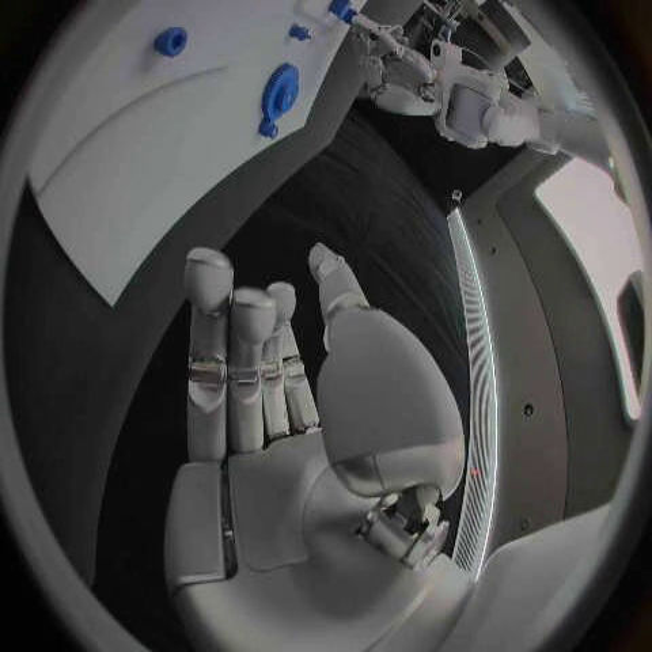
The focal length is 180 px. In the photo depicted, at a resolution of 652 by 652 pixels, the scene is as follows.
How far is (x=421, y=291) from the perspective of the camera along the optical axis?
1173 mm

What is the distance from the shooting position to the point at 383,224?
1217 mm

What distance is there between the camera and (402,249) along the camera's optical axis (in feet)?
4.03

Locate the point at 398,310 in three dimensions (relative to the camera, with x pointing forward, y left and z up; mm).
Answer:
(984, -444, 69)

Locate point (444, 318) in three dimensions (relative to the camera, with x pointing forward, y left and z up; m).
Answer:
(1.223, -0.961, 0.043)

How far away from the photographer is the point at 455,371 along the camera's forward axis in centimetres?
108.6

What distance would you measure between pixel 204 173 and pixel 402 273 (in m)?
1.19

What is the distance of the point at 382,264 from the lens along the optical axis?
3.449 ft

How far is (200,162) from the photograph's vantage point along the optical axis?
0.12 metres

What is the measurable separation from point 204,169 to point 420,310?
1.23 metres

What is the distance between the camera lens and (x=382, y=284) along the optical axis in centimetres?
98.9

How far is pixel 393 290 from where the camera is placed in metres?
1.02

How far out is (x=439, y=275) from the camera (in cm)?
142.6

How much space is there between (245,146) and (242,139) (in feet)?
0.05

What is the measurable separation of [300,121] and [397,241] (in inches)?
45.67

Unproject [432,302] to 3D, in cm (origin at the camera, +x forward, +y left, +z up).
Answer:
(120.6, -83.2, 13.9)
